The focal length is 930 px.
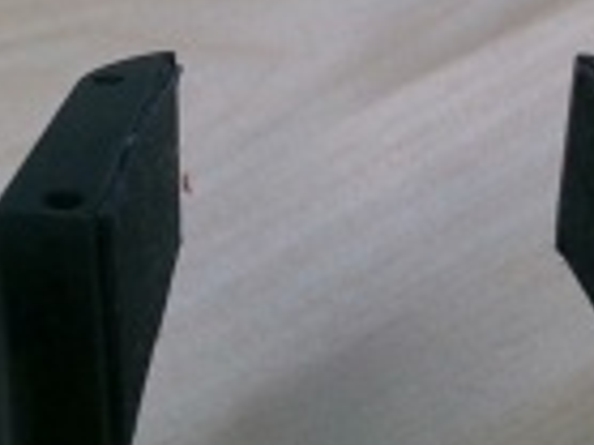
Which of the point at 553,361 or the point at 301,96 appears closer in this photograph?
the point at 553,361

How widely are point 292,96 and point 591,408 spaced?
0.227 ft

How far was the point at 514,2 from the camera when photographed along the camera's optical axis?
0.550ft

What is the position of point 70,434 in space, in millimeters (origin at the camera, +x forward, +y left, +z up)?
(82, 19, -18)

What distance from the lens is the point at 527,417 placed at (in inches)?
5.20

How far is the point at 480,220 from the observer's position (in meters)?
0.147

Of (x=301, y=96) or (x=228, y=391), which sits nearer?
(x=228, y=391)

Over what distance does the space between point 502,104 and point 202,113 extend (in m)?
0.051

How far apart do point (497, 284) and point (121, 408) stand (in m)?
0.075

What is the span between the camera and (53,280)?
0.077 meters

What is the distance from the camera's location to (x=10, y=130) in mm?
158

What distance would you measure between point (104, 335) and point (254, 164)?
7.7 centimetres

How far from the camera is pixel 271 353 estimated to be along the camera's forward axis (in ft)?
0.452

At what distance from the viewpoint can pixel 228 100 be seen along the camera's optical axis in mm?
160

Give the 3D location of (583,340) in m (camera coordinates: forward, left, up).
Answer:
(0.137, -0.042, -0.017)

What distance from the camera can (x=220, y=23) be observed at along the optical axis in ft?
0.549

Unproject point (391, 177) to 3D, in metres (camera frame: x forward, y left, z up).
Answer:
(0.151, -0.015, 0.008)

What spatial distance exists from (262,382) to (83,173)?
6.3 cm

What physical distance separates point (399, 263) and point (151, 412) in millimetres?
43

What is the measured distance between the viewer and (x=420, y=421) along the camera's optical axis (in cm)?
13.2
